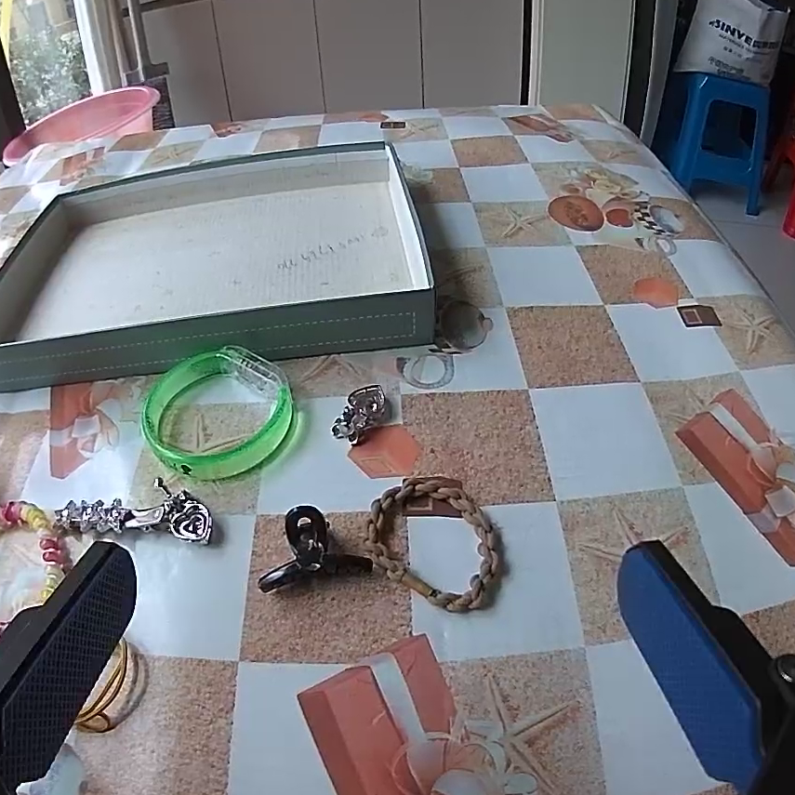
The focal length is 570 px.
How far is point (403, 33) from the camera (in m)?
1.367
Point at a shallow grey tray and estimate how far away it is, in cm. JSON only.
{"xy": [284, 255], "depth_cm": 36.9}
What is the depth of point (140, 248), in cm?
39.6
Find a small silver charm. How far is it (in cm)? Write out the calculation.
Position in the image: (366, 410)
Opposite edges: (333, 433), (385, 395)
Span in pixels = sqrt((385 - 333)^2 + (433 - 395)^2) = 64 px
True span: about 3.2 cm
Depth = focal length * true span / span in pixels = 570 * 3.2 / 64 = 28.5 cm
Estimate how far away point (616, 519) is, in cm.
22.2
